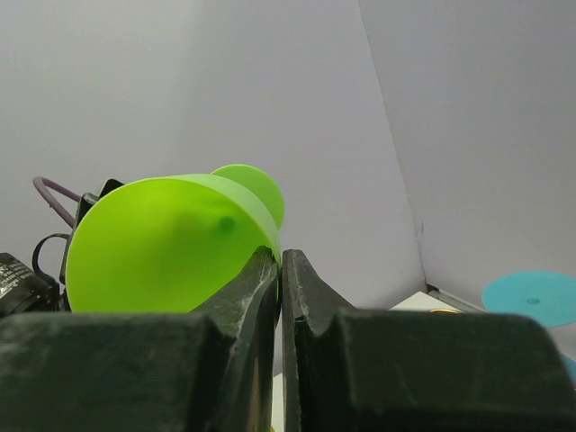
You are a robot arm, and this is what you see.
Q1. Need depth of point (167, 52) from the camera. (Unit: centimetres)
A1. 61.7

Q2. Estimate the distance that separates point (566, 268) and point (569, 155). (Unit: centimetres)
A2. 20.1

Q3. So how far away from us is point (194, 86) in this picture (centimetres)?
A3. 64.4

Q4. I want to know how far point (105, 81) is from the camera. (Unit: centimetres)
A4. 59.1

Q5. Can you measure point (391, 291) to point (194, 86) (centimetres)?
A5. 67.4

